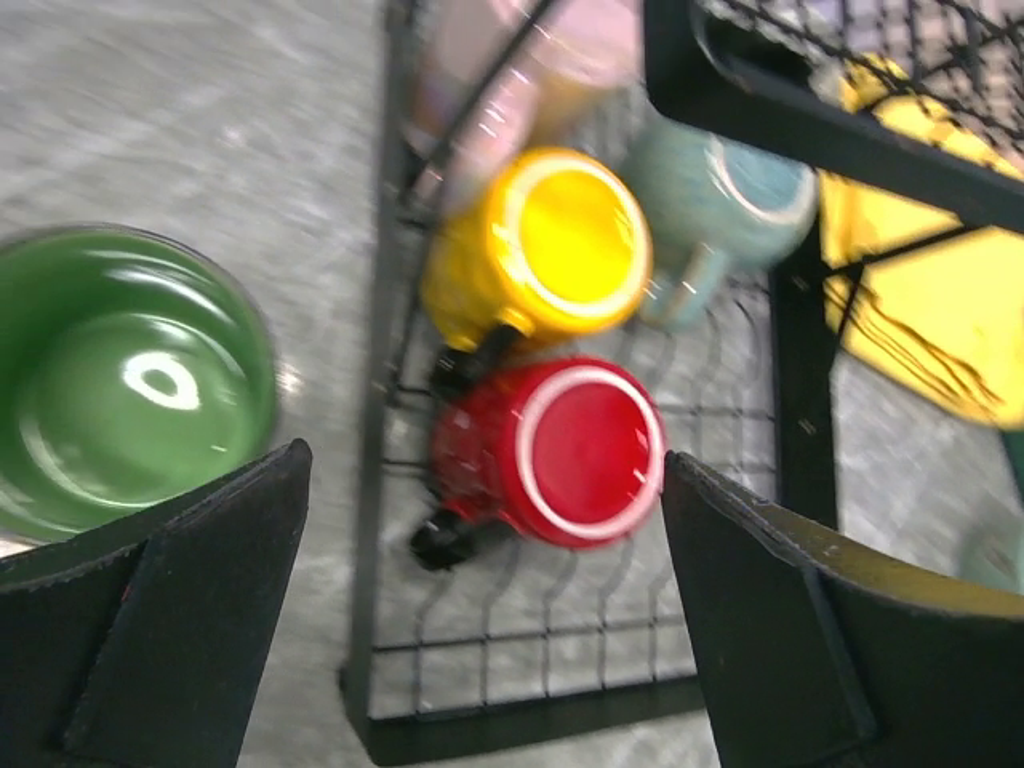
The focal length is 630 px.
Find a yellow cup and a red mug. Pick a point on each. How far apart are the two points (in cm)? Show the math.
Yellow cup: pixel (541, 264), depth ≈ 26.3 cm
Red mug: pixel (549, 452), depth ≈ 25.5 cm
Offset across the image ≈ 7.8 cm
Depth offset = 26.3 - 25.5 = 0.8 cm
Straight-line distance = sqrt(offset across the image^2 + depth offset^2) = sqrt(7.8^2 + 0.8^2) = 7.8 cm
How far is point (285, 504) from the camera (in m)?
0.132
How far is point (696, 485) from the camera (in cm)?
12.5
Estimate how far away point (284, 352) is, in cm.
32.1
